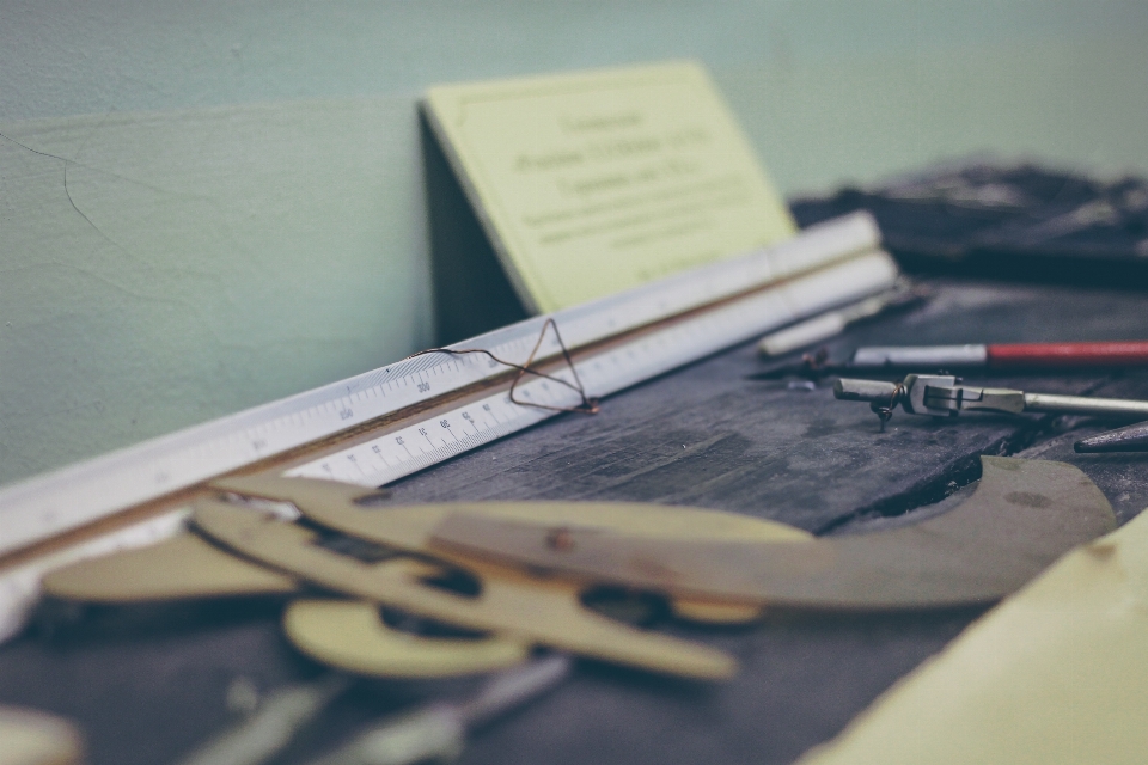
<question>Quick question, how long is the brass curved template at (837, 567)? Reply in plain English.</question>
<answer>I'd say 4.5 inches.</answer>
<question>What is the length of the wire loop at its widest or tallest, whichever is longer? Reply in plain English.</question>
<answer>Best guess, 1.8 inches.</answer>
